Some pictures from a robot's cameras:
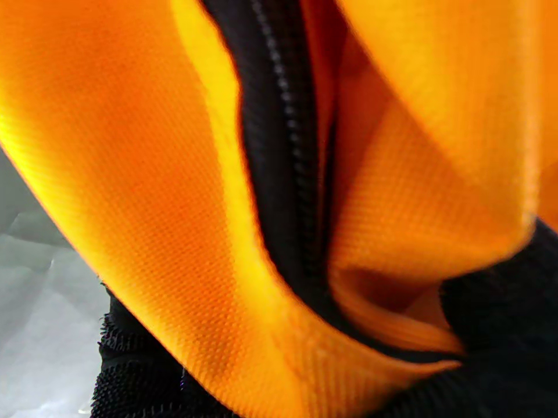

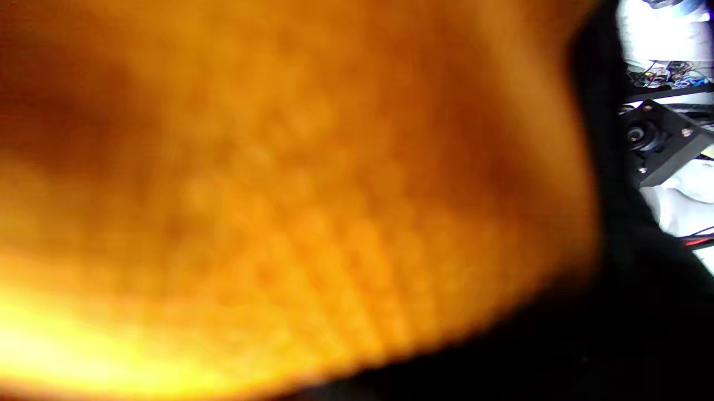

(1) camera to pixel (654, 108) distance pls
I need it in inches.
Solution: 7.3 inches
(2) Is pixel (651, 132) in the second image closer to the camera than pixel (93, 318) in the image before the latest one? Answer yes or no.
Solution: yes
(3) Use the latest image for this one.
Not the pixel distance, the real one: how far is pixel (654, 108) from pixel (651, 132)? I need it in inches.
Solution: 0.6 inches
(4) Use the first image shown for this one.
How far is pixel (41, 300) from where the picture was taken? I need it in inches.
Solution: 20.2 inches
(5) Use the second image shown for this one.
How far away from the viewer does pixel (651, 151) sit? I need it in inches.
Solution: 7.3 inches
